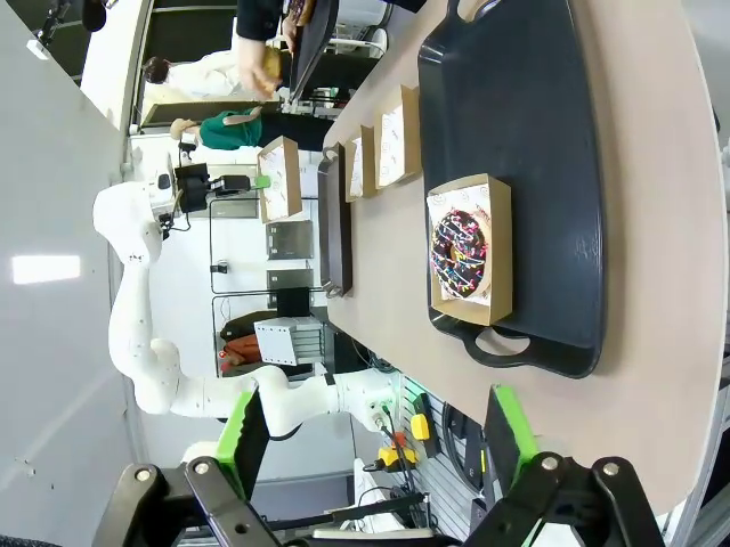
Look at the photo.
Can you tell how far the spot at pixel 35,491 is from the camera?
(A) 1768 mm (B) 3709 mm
(A) 1768 mm
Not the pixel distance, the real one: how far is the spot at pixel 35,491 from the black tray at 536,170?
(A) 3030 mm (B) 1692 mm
(A) 3030 mm
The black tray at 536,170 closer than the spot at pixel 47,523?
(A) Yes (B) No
(A) Yes
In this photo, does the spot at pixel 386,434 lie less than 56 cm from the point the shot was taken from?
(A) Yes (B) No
(B) No
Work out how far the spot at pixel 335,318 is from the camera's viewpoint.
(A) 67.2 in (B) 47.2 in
(B) 47.2 in
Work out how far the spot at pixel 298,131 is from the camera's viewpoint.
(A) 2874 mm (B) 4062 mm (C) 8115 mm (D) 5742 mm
(A) 2874 mm
